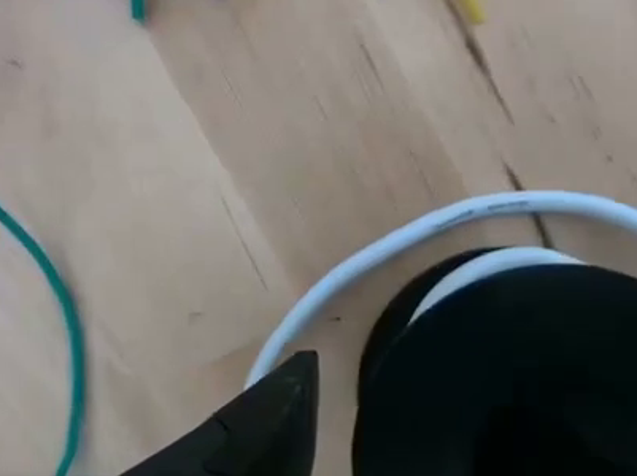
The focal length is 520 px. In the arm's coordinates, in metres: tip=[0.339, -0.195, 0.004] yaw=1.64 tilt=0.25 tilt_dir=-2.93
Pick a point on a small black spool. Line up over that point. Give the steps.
Small black spool: at (553, 332)
Going straight down, the gripper lands at: (412, 375)
Offset right in the image ≈ 0.021 m
Offset up in the image ≈ 0.015 m
Image right, in the arm's axes = (cos(yaw), sin(yaw)) = (cos(1.64), sin(1.64)) = (-0.069, 0.998)
Image up, in the arm's axes = (-sin(yaw), cos(yaw)) = (-0.998, -0.069)
Move = offset right · image right + offset up · image up = 0.021 · (-0.069, 0.998) + 0.015 · (-0.998, -0.069) = (-0.016, 0.020) m
Target = tip + move = (0.339, -0.195) + (-0.016, 0.020) = (0.323, -0.175) m
Distance to move = √((-0.016)² + 0.020²) = 0.026 m
Lined up before moving (within 0.02 m)? 0.026 ≥ 0.02, so no
